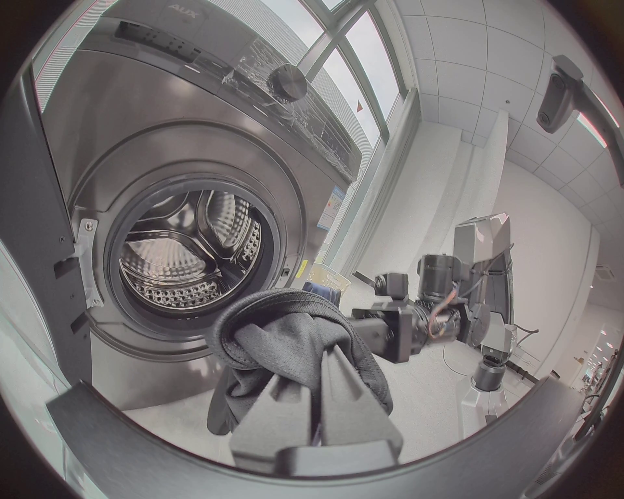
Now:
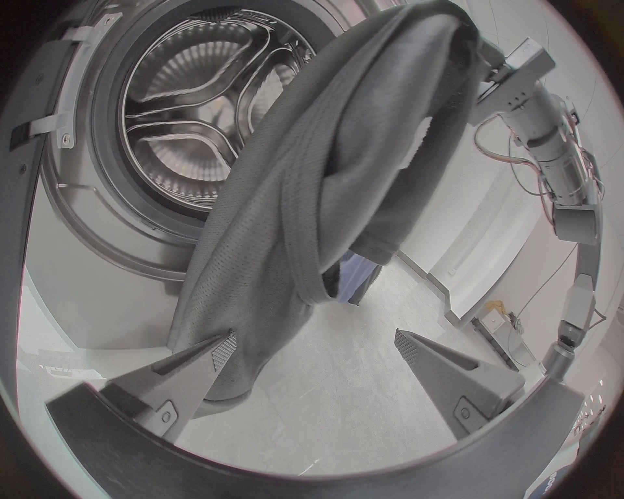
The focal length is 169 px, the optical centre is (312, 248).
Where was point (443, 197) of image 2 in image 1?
[397, 221]
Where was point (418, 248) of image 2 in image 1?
[382, 272]
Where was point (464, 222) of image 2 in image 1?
[419, 241]
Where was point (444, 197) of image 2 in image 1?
[398, 222]
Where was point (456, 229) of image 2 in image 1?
[413, 248]
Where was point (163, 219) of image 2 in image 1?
[168, 331]
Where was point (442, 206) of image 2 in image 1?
[397, 230]
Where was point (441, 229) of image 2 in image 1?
[400, 251]
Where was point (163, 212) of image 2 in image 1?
[167, 327]
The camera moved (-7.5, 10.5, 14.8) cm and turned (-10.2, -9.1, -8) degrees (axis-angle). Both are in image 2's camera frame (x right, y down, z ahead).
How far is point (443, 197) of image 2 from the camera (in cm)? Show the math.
Match in image 1: (397, 221)
Lens distortion: too large to triangulate
Depth by eye ≈ 172.2 cm
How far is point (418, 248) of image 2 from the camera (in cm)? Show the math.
Match in image 1: (382, 272)
Lens distortion: too large to triangulate
Depth by eye ≈ 197.6 cm
